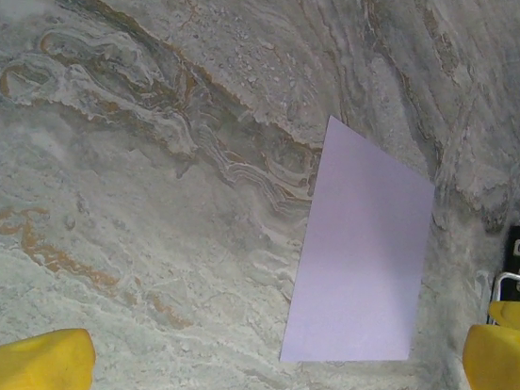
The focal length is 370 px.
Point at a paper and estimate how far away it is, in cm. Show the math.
Location: (353, 309)
Edge pixels: (343, 360), (385, 153)
Size in pixels = sqrt((385 - 343)^2 + (360 - 153)^2) = 211 px
True size ≈ 19.6 cm
Distance = focal length * true size / size in pixels = 370 * 19.6 / 211 = 34.4 cm
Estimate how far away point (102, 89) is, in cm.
18.7
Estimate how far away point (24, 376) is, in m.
0.07
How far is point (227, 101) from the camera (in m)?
0.24
